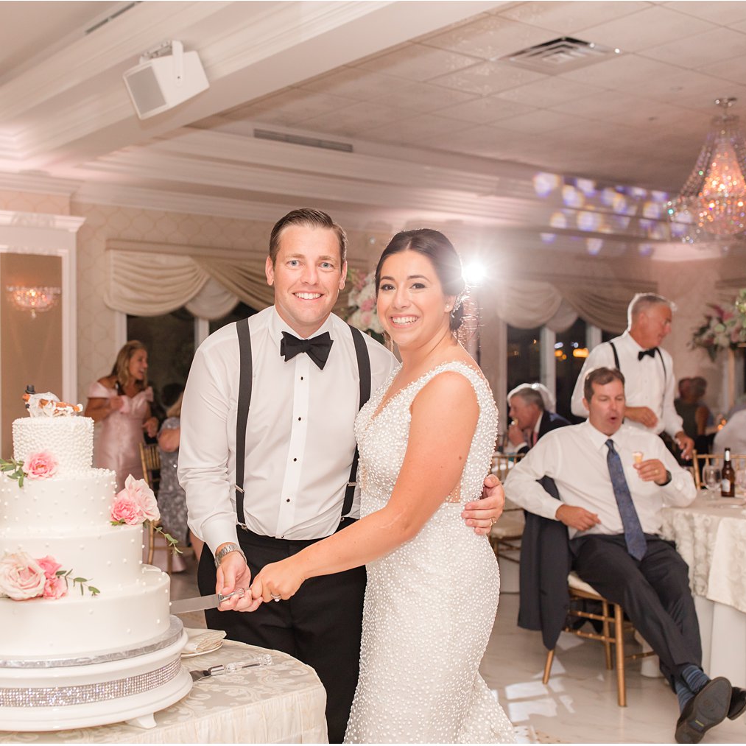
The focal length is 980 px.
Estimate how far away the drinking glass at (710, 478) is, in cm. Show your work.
Edges: (711, 464), (711, 496)
Real span ~ 16.6 cm
Apparent span = 496 - 464 = 32 px
Distance from the camera = focal length * real span / apparent span = 980 * 16.6 / 32 = 508.4 cm
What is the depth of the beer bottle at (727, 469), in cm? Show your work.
Edges: (728, 448), (727, 497)
Real span ~ 26.3 cm
Apparent span = sqrt((728 - 727)**2 + (497 - 448)**2) = 49 px
Distance from the camera = focal length * real span / apparent span = 980 * 26.3 / 49 = 526.0 cm
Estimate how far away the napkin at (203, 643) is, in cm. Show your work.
Edges: (181, 656), (225, 633)
Real span ~ 11.5 cm
Apparent span = sqrt((225 - 181)**2 + (656 - 633)**2) = 50 px
Distance from the camera = focal length * real span / apparent span = 980 * 11.5 / 50 = 225.4 cm
